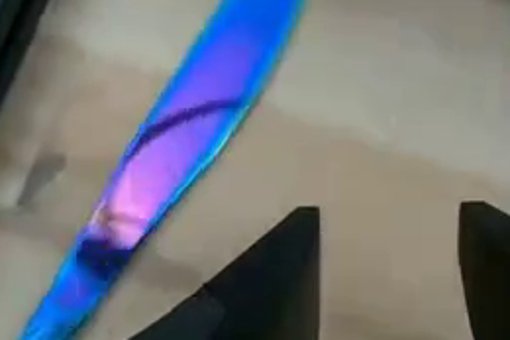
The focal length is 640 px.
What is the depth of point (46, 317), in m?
0.147
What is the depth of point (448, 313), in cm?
15.7
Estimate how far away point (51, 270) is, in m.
0.150
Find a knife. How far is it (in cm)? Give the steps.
Position in the image: (181, 136)
Edge pixels: (138, 131), (203, 172)
Apparent size = sqrt((203 - 138)**2 + (172 - 131)**2) = 77 px
Physical size ~ 1.9 cm
Depth = focal length * physical size / apparent size = 640 * 1.9 / 77 = 15.8 cm
